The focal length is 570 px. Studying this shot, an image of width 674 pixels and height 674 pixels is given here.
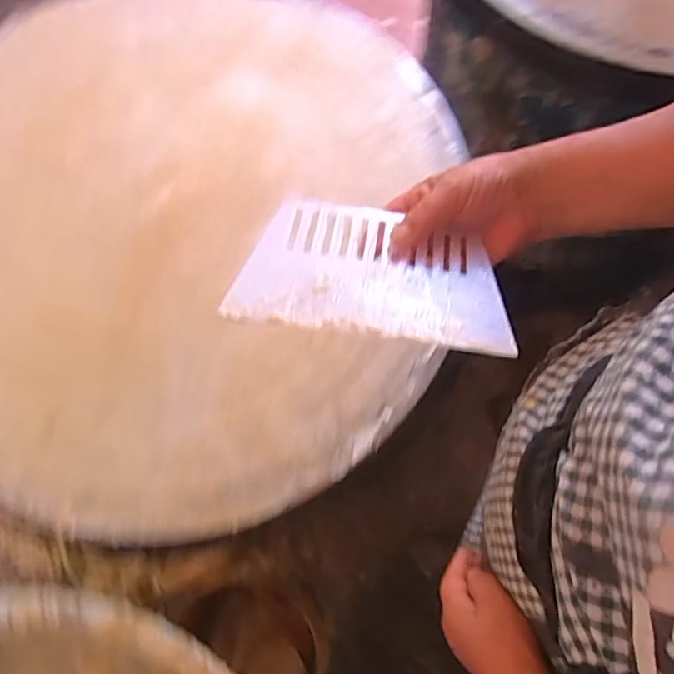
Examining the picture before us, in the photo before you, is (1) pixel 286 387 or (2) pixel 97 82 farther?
(2) pixel 97 82

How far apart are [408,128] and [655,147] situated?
12.86 inches

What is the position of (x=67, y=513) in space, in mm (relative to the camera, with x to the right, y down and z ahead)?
(-245, 163, 512)

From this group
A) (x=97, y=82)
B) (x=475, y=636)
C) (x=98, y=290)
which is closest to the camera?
(x=475, y=636)

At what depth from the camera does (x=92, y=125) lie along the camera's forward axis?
63.7 cm

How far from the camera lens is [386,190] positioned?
2.039 feet

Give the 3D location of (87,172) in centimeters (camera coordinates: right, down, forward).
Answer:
(-24.9, -15.9, 61.7)

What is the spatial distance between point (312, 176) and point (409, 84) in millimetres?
162

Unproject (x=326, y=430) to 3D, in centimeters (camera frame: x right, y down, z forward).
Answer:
(-1.0, 9.0, 52.7)

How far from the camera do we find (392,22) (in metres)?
1.750

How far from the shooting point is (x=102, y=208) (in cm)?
60.4

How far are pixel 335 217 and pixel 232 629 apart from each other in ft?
2.476

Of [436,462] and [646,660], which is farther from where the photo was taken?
[436,462]

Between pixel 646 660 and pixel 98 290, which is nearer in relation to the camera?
pixel 646 660

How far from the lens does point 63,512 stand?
20.24 inches

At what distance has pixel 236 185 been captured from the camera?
623 millimetres

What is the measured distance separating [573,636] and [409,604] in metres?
0.948

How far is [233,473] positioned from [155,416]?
9.4 cm

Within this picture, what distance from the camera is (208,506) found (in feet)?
1.670

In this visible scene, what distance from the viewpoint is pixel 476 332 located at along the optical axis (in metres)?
0.359

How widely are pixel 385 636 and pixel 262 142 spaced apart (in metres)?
0.959

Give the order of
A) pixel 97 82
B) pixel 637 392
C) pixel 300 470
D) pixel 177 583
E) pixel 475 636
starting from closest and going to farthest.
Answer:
pixel 637 392 → pixel 475 636 → pixel 300 470 → pixel 97 82 → pixel 177 583

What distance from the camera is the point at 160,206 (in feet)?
2.010
